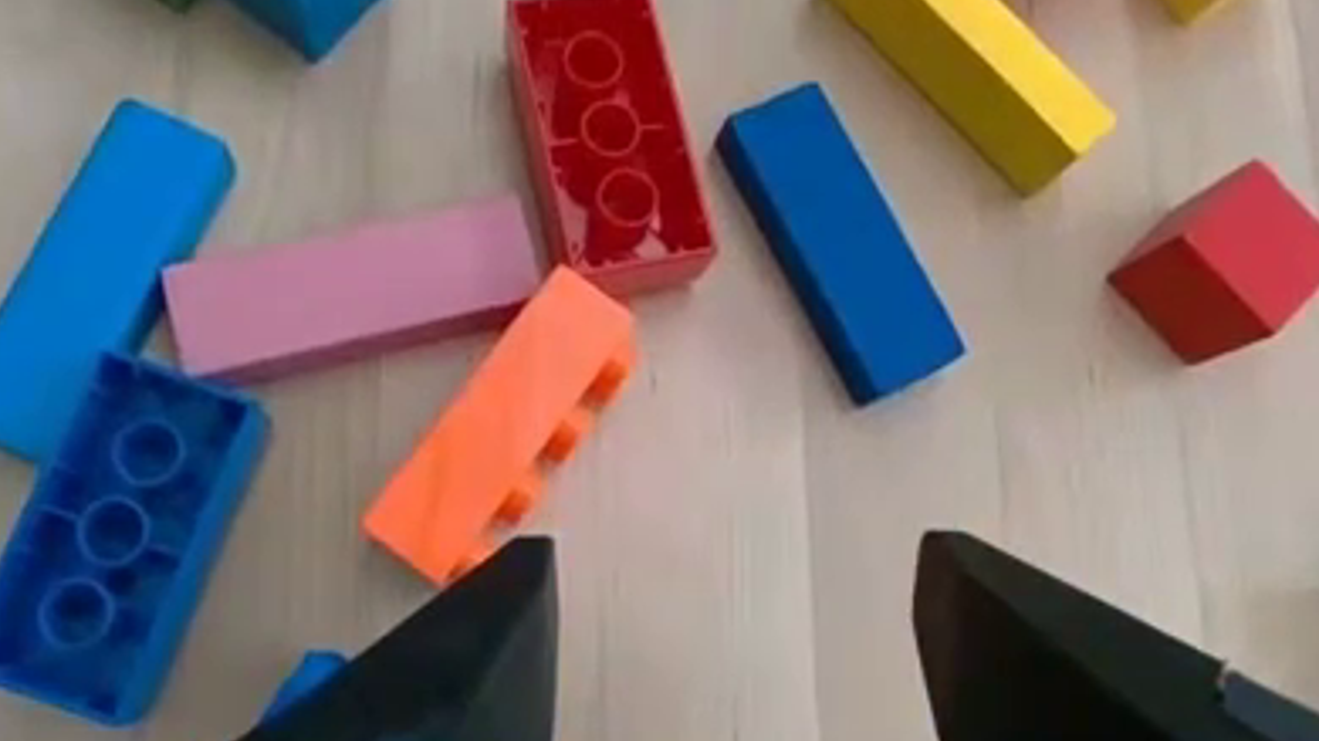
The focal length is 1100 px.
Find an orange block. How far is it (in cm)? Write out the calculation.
Location: (512, 424)
Edge pixels: (409, 560), (611, 298)
Size in the image = sqrt((611 - 409)^2 + (560 - 298)^2) = 331 px
Real size: about 6.3 cm
Distance = focal length * real size / size in the image = 1100 * 6.3 / 331 = 20.9 cm
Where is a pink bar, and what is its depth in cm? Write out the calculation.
Location: (295, 306)
Edge pixels: (175, 330), (537, 256)
Size in the image = sqrt((537 - 175)^2 + (330 - 256)^2) = 369 px
Real size: about 7.4 cm
Distance = focal length * real size / size in the image = 1100 * 7.4 / 369 = 22.1 cm
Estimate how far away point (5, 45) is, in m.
0.24
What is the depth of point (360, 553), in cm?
22.9
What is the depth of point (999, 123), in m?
0.26
